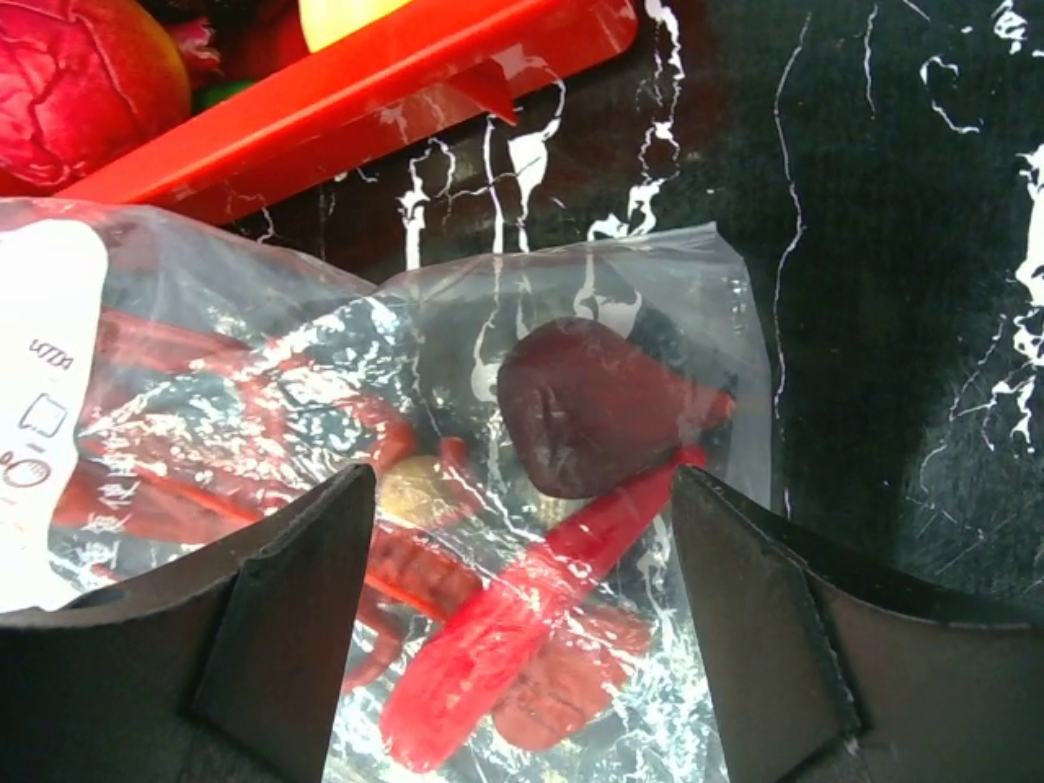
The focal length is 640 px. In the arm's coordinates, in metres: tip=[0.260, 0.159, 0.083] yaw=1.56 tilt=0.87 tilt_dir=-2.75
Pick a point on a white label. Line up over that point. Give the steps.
White label: pixel (53, 260)
Going straight down, the gripper lands at: (614, 439)
Offset right in the picture ≈ -0.116 m
Offset up in the picture ≈ 0.054 m
Picture right, in the arm's axes = (cos(yaw), sin(yaw)) = (cos(1.56), sin(1.56)) = (0.011, 1.000)
Picture up, in the arm's axes = (-sin(yaw), cos(yaw)) = (-1.000, 0.011)
Move = offset right × picture right + offset up × picture up = -0.116 × (0.011, 1.000) + 0.054 × (-1.000, 0.011) = (-0.055, -0.115) m
Goal = tip + move = (0.260, 0.159) + (-0.055, -0.115) = (0.205, 0.044) m
Length of the move = √((-0.055)² + (-0.115)²) = 0.127 m
Lined up already (within 0.02 m)? 0.127 ≥ 0.02, so no
